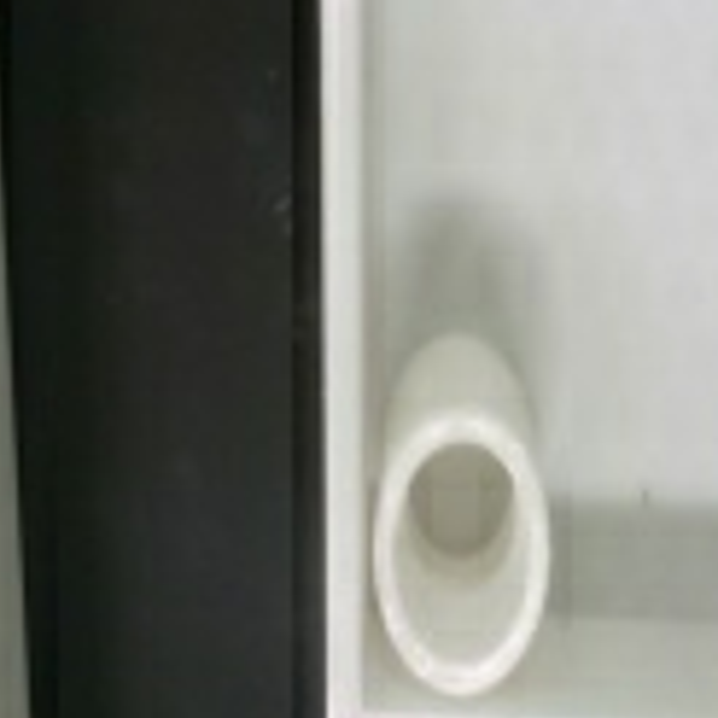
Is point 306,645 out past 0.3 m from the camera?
No.

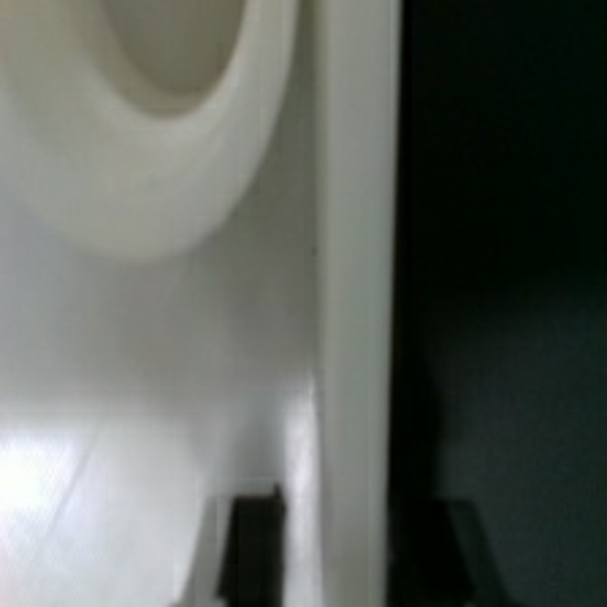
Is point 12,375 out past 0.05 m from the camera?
Yes.

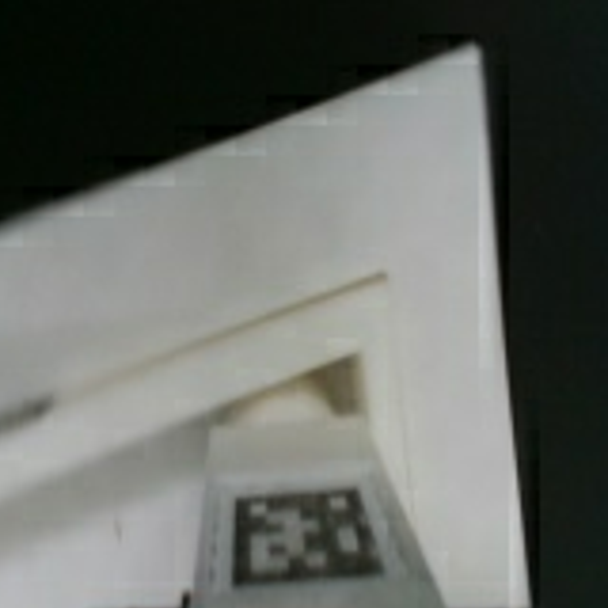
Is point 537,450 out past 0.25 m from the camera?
No.

